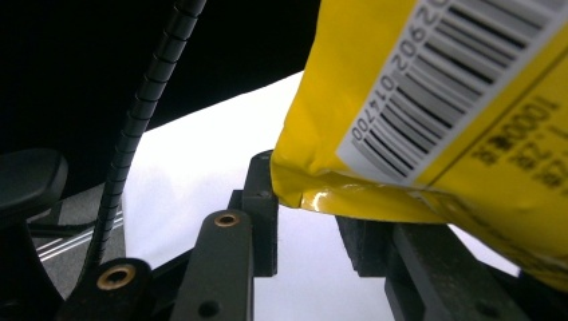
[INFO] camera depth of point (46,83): 0.822 m
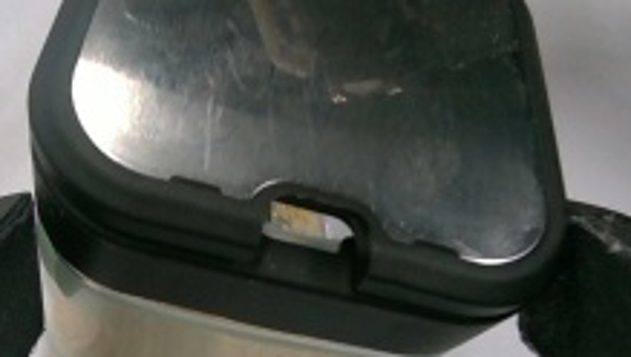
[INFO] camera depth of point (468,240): 0.086 m
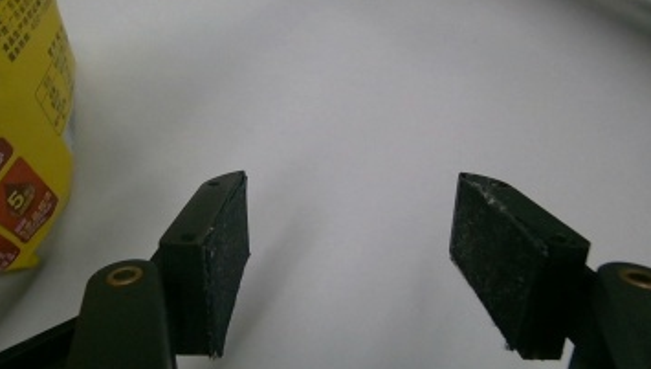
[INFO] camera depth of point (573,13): 0.291 m
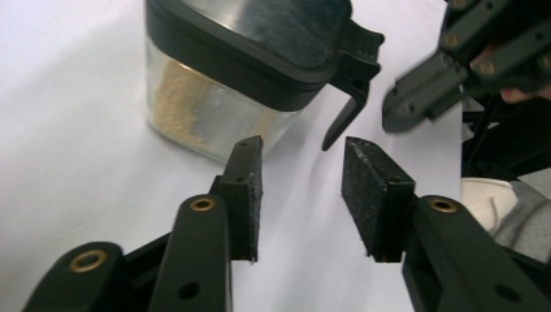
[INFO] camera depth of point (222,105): 0.128 m
